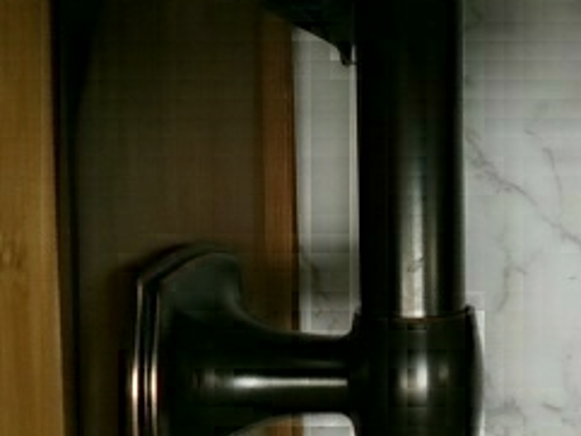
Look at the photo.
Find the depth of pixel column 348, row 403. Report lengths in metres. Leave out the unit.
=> 0.147
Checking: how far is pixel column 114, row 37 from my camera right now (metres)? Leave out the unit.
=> 0.133
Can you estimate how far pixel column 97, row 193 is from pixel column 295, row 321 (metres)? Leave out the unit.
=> 0.110
